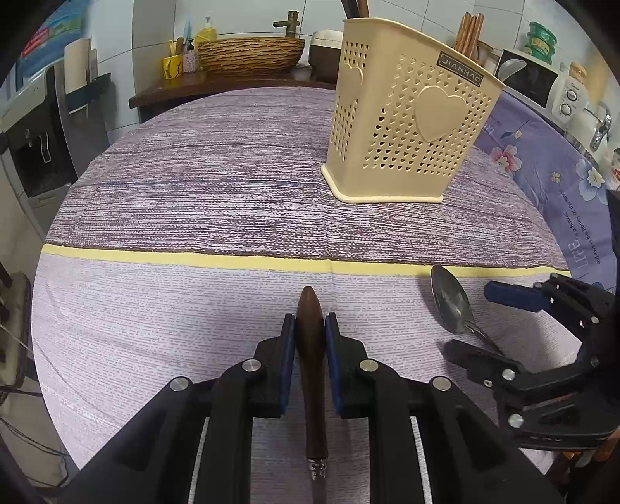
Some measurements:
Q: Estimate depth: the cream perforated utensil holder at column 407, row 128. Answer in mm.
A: Approx. 150 mm
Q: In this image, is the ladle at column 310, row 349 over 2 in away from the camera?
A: Yes
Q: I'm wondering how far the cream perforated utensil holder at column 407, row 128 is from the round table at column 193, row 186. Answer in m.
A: Approx. 0.188 m
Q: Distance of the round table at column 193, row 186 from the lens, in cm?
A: Approx. 19.2 cm
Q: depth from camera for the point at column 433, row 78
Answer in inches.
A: Approx. 4.4 in
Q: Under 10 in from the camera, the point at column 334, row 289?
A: Yes
